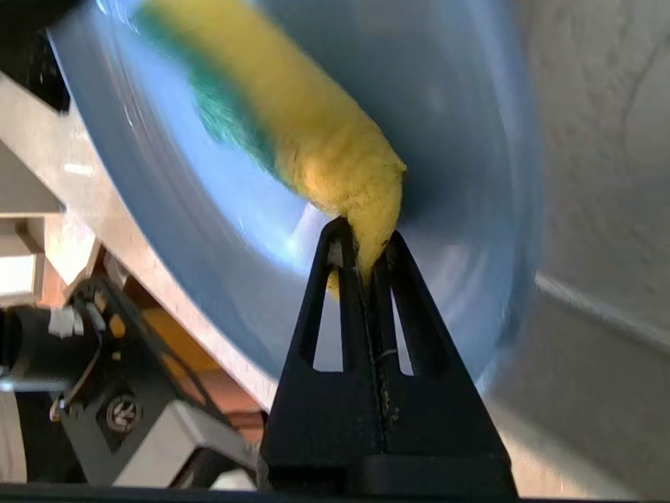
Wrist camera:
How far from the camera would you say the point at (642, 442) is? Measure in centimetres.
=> 22.4
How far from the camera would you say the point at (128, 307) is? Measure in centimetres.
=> 50.2
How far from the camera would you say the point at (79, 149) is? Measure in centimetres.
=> 49.7
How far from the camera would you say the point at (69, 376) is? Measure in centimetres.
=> 47.4
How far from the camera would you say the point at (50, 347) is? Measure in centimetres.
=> 44.9
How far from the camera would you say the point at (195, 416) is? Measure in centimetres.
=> 42.2
